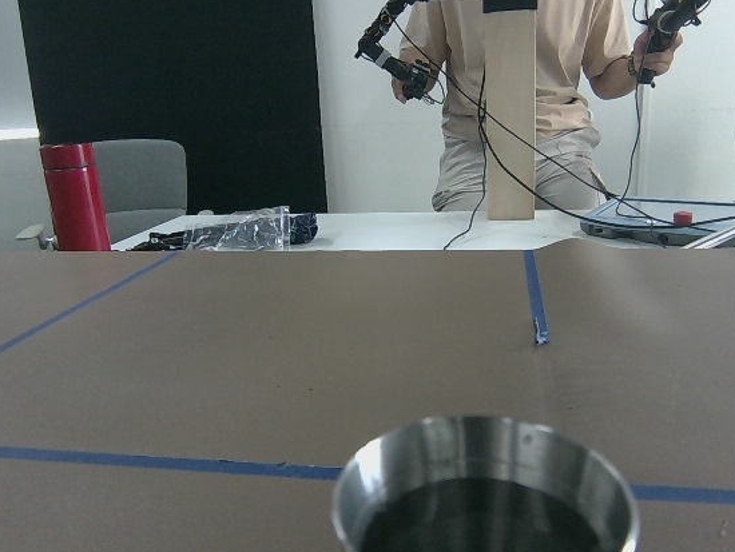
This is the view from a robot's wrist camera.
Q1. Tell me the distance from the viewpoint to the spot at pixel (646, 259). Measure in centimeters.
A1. 59.1

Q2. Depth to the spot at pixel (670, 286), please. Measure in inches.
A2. 20.4

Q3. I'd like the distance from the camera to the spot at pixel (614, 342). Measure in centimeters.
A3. 42.0

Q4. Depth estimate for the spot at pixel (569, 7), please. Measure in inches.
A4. 59.4

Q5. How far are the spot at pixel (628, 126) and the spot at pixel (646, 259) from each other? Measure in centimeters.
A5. 203.4

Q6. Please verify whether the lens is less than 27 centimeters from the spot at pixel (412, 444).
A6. yes

